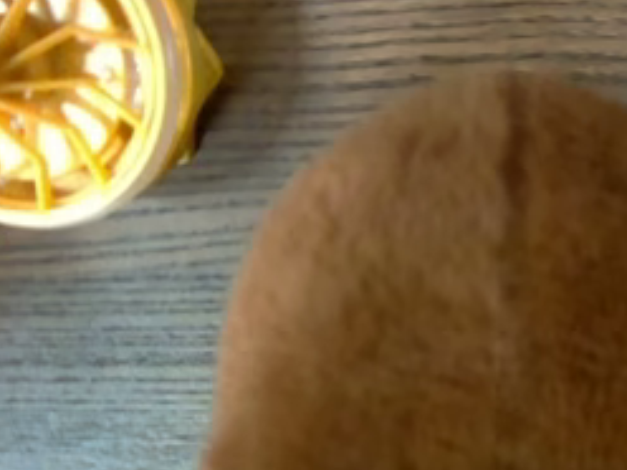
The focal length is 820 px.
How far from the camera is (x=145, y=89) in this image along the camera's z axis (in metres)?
0.134

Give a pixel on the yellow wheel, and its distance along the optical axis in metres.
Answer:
(18, 51), 0.134 metres

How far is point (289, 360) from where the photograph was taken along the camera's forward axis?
0.261 feet

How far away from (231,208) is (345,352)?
87 millimetres

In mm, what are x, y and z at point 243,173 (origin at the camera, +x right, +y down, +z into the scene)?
(-12, -11, 159)

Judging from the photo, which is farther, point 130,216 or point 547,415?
point 130,216

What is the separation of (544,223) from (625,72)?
2.87 inches

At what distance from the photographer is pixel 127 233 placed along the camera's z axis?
167 millimetres

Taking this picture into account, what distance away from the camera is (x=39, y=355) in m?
0.178

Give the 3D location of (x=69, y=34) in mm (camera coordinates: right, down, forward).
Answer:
(-35, -29, 134)

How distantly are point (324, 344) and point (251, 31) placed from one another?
8.7cm

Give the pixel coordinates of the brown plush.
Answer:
(509,403)

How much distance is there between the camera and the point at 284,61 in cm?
15.2

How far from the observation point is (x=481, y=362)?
7.2cm

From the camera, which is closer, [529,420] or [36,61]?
[529,420]

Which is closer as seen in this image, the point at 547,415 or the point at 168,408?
the point at 547,415

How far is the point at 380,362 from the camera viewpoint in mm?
76

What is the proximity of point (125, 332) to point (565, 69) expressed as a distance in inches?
3.90

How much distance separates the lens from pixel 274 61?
15.2cm
